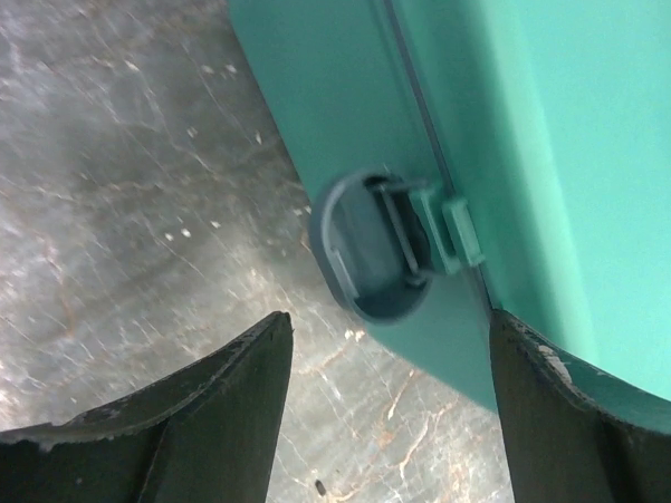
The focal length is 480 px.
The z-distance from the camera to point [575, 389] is 79 mm.
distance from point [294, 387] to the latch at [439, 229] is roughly 163 mm
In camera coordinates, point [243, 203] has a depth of 238 mm.
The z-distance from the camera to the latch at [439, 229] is 133 mm.
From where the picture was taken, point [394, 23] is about 125 mm away.
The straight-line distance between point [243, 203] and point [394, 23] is 133 mm.
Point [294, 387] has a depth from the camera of 265 mm.
